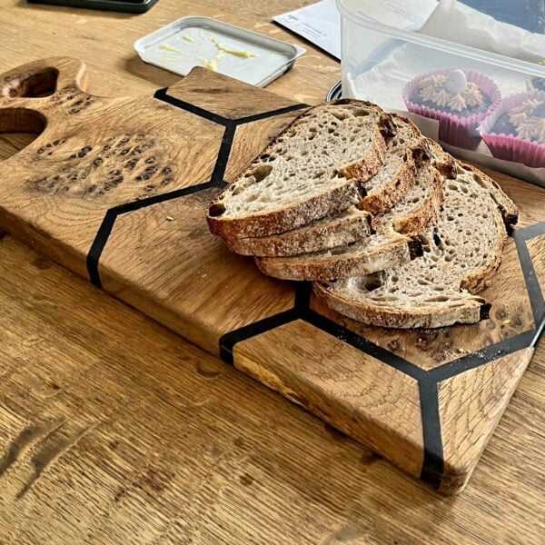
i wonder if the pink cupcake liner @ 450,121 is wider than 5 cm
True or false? True
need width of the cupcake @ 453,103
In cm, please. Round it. About 7 cm
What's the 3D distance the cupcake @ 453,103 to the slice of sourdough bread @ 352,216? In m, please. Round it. About 0.19 m
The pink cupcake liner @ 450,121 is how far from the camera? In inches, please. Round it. About 34 in
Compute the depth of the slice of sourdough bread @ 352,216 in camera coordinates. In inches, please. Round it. About 29 in
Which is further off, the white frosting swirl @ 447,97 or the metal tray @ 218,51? The metal tray
